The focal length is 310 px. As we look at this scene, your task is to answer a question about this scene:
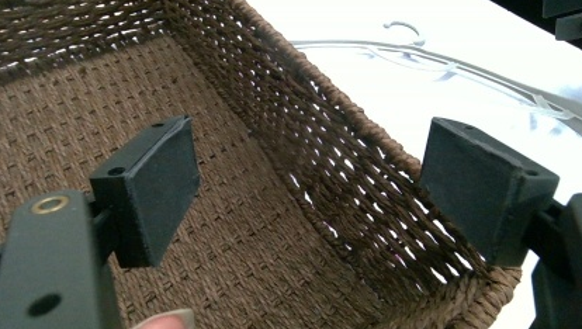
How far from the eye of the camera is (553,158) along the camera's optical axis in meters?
0.334

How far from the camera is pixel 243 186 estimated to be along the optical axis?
0.838 feet

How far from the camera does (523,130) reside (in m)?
0.355

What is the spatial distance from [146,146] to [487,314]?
126 millimetres

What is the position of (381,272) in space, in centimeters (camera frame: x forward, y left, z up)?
(20.2, -6.0, -7.2)

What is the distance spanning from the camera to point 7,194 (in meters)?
0.224

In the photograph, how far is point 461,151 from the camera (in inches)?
3.46

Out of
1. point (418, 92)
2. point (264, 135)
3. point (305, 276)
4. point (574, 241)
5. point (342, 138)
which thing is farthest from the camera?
point (418, 92)

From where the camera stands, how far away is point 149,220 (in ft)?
0.249

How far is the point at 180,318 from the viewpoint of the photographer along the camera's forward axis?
0.629 ft

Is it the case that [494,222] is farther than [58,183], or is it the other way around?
[58,183]

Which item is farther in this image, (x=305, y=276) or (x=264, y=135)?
(x=264, y=135)

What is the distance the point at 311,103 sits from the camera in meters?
0.185

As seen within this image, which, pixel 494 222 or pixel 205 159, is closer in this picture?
pixel 494 222

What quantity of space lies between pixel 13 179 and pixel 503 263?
30.7 centimetres

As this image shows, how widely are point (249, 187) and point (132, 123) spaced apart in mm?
124

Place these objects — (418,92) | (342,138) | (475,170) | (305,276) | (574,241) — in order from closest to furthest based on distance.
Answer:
(574,241) → (475,170) → (342,138) → (305,276) → (418,92)

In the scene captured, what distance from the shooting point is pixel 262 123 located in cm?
25.9

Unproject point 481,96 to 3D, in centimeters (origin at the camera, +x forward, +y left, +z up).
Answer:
(38.0, -24.0, 8.6)

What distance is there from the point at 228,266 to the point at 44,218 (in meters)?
0.166

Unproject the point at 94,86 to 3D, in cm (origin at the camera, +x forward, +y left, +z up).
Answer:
(29.3, 18.9, 7.5)

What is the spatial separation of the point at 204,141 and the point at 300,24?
0.232 meters
